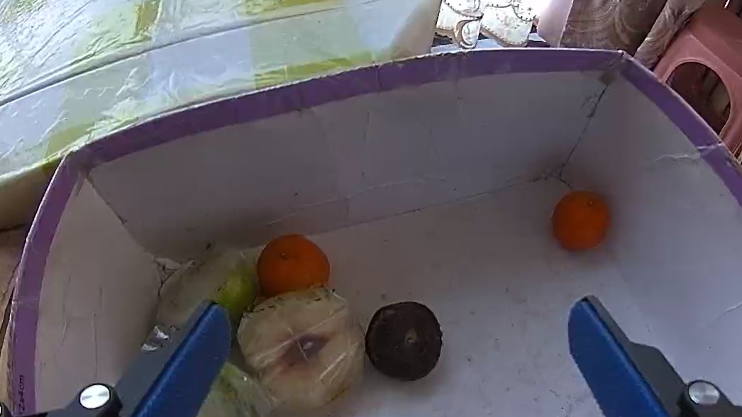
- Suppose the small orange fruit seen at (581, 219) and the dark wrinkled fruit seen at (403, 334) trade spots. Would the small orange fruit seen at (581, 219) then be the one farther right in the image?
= no
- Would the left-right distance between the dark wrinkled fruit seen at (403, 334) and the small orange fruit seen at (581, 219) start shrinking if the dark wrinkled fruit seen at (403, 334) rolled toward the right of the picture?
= yes
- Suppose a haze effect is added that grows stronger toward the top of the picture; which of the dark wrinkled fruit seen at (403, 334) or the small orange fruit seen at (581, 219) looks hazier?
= the small orange fruit
